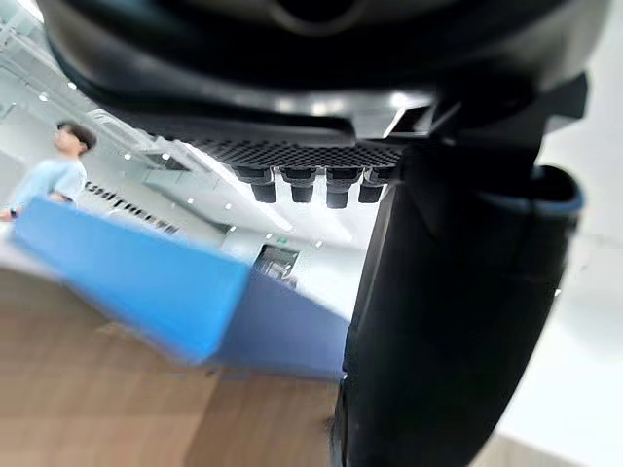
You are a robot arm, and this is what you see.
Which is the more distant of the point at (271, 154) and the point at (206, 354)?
point at (206, 354)
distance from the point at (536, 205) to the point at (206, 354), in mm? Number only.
111
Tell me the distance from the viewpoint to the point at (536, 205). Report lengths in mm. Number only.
48
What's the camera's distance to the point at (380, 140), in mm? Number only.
59
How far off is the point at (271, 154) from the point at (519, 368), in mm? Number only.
73
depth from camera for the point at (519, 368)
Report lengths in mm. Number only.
56
